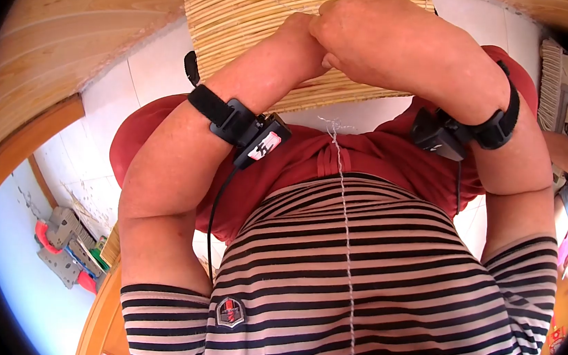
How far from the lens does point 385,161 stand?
1.031 feet

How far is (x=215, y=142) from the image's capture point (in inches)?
7.22

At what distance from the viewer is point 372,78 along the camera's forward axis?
0.126 metres

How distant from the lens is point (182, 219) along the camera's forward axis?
0.734ft

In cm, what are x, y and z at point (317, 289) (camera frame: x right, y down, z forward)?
(2.7, 9.6, 16.2)

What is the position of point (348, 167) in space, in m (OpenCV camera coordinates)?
(0.092, -0.014, 0.292)

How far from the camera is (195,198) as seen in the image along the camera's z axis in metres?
0.219

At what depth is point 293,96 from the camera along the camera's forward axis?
13.46 inches

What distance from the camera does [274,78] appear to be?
172mm

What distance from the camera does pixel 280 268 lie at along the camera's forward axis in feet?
0.584

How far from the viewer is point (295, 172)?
0.330 meters

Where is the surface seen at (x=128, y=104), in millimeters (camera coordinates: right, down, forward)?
(-646, -274, 653)

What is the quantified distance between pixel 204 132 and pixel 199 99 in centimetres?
3.2

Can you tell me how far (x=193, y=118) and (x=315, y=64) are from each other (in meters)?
0.129
